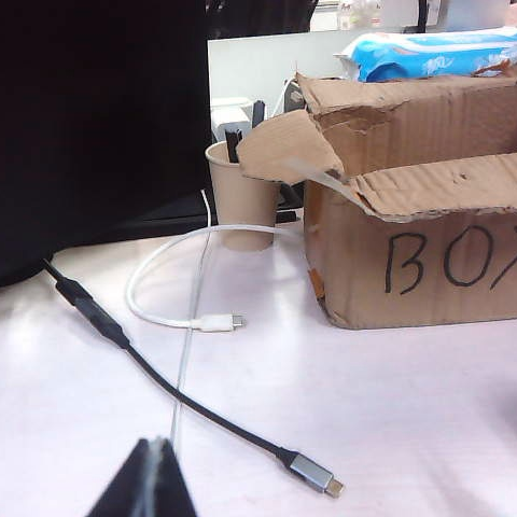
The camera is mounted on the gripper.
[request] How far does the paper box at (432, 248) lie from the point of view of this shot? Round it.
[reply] In camera coordinates, the paper box at (432, 248) has a depth of 13 inches.
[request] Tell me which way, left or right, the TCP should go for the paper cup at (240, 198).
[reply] The paper cup at (240, 198) lies to the gripper's right.
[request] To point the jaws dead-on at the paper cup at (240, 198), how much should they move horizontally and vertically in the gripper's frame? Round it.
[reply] The in-plane displacement from the gripper axis to the paper cup at (240, 198) amounts to 2 inches to the right and 4 inches down.
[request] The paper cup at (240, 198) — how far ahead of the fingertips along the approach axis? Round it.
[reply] The along-axis distance from the fingertips to the paper cup at (240, 198) works out to 14 inches.
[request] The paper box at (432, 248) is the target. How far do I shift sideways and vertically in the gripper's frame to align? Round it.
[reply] The alignment correction needed for the paper box at (432, 248) in gripper coordinates is 6 inches to the right and 3 inches down.
